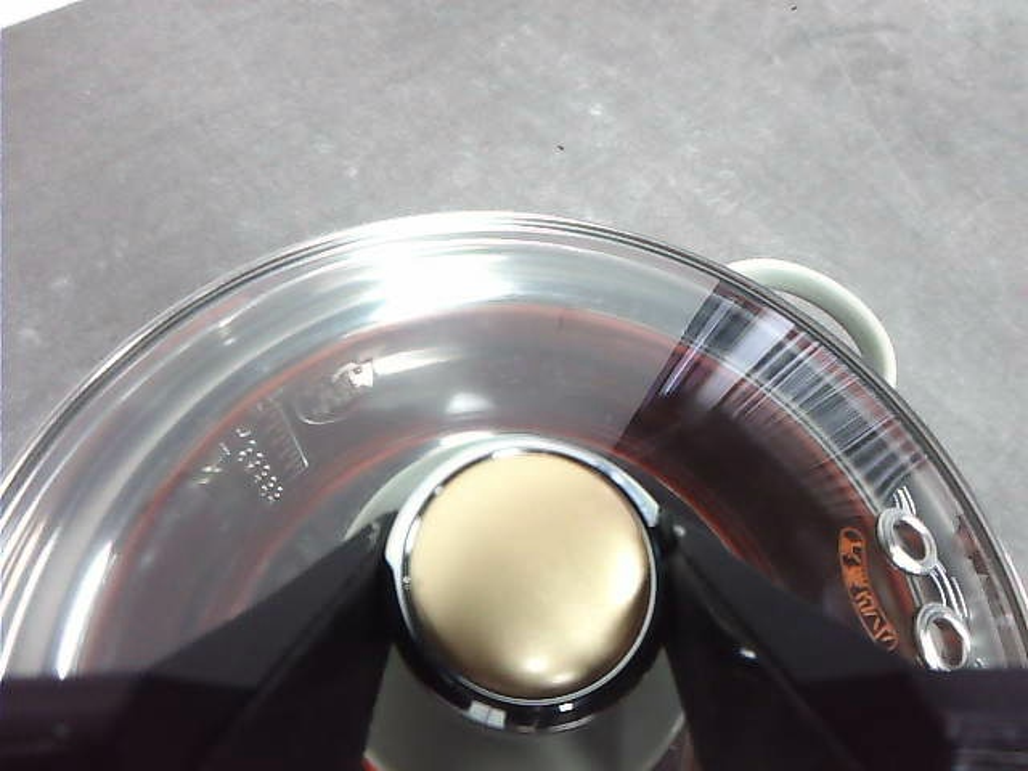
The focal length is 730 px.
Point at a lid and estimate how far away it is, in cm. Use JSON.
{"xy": [280, 413], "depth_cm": 19.6}
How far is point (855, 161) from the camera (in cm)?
44.8
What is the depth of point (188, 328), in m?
0.192
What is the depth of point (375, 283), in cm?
20.4
